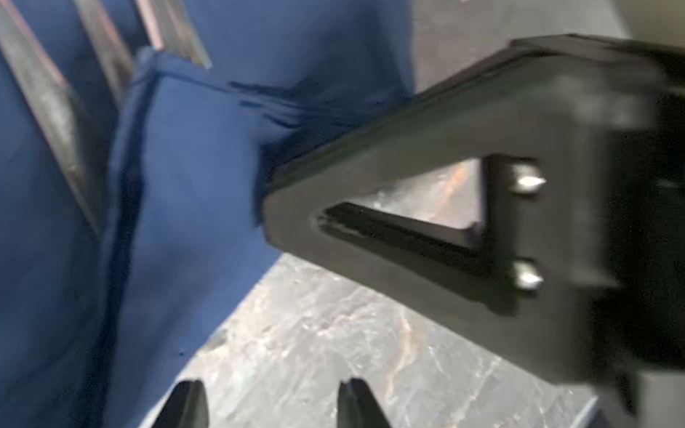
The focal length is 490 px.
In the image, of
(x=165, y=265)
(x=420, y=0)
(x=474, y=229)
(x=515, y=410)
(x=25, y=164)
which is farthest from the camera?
(x=515, y=410)

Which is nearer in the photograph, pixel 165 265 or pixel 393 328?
pixel 165 265

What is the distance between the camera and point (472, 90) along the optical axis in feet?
0.356

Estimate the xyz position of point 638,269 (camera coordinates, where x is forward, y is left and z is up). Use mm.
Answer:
(112, -58, -9)

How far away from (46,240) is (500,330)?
4.10 inches

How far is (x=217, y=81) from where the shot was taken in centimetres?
12.3

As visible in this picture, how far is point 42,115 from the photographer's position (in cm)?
9.7

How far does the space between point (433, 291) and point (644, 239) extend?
44mm

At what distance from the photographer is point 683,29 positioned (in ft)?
0.370

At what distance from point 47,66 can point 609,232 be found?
12.2 centimetres

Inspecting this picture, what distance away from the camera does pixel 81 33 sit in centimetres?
10.0

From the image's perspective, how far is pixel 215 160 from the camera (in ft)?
0.409

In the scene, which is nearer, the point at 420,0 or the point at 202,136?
the point at 202,136

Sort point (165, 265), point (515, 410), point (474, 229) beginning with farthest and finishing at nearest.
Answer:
1. point (515, 410)
2. point (474, 229)
3. point (165, 265)

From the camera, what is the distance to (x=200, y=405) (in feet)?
0.300

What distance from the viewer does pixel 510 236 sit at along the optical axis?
0.381 ft

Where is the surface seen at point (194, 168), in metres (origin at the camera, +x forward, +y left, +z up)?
(0.121, 0.038, 0.011)

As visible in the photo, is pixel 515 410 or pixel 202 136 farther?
pixel 515 410

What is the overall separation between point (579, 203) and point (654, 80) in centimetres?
2.6

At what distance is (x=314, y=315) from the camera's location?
0.163m

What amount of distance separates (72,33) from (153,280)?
0.192 ft

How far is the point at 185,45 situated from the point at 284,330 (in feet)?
0.280

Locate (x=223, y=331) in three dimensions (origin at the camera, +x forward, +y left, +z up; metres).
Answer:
(0.141, 0.034, -0.030)
